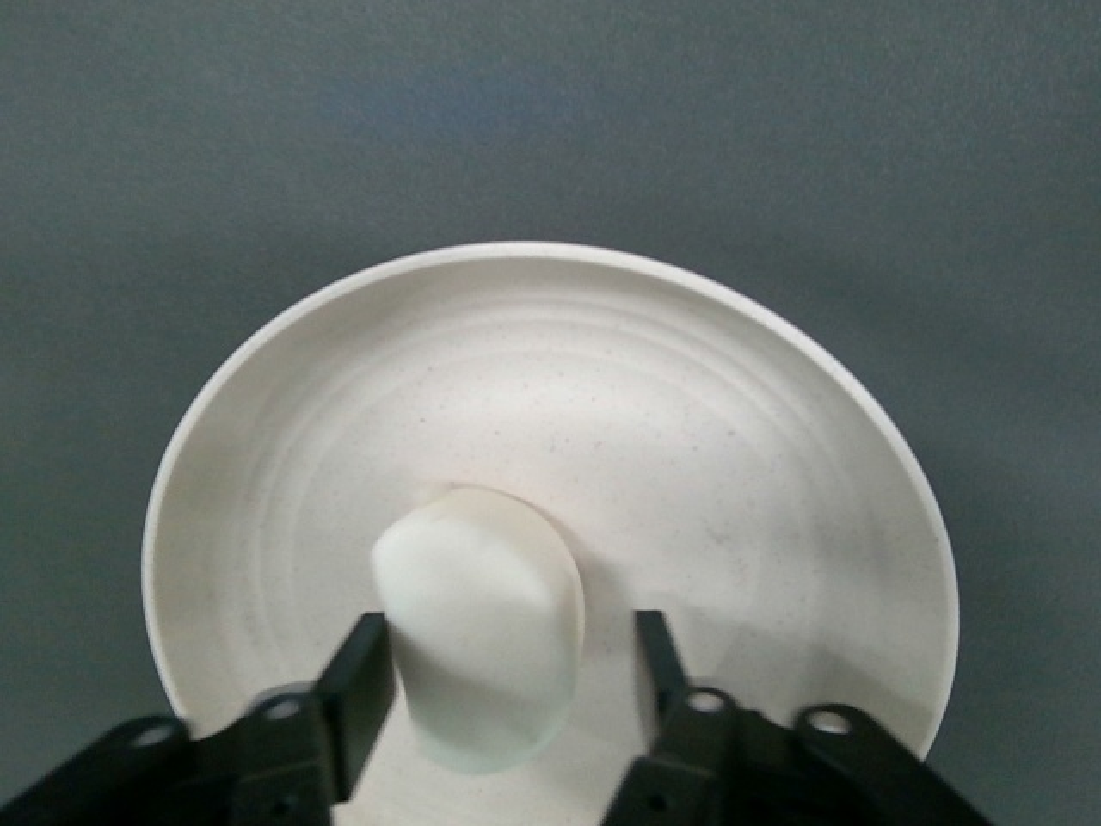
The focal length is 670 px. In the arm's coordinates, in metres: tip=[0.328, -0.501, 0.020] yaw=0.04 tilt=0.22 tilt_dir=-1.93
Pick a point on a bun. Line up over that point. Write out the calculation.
Bun: pixel (482, 620)
Spot straight below the gripper: (514, 672)
Offset right in the picture ~ -0.005 m
Offset up in the picture ~ 0.023 m
Picture right, in the arm's axes = (cos(yaw), sin(yaw)) = (cos(0.04), sin(0.04)) = (0.999, 0.040)
Picture up, in the arm's axes = (-sin(yaw), cos(yaw)) = (-0.040, 0.999)
Move = offset right * picture right + offset up * picture up = -0.005 * (0.999, 0.040) + 0.023 * (-0.040, 0.999) = (-0.006, 0.023) m
New position = tip + move = (0.328, -0.501) + (-0.006, 0.023) = (0.322, -0.478) m
Distance to move = sqrt((-0.006)**2 + 0.023**2) = 0.024 m
Lined up before moving (within 0.02 m)? 0.024 >= 0.02, so no
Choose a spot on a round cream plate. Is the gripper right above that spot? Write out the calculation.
Round cream plate: pixel (688, 431)
Spot straight below the gripper: (514, 672)
Offset right in the picture ~ 0.043 m
Offset up in the picture ~ 0.055 m
Picture right, in the arm's axes = (cos(yaw), sin(yaw)) = (cos(0.04), sin(0.04)) = (0.999, 0.040)
Picture up, in the arm's axes = (-sin(yaw), cos(yaw)) = (-0.040, 0.999)
Move = offset right * picture right + offset up * picture up = 0.043 * (0.999, 0.040) + 0.055 * (-0.040, 0.999) = (0.041, 0.057) m
New position = tip + move = (0.328, -0.501) + (0.041, 0.057) = (0.369, -0.444) m
Distance to move = sqrt(0.041**2 + 0.057**2) = 0.070 m
Lined up (within 0.02 m)? 0.070 >= 0.02, so no
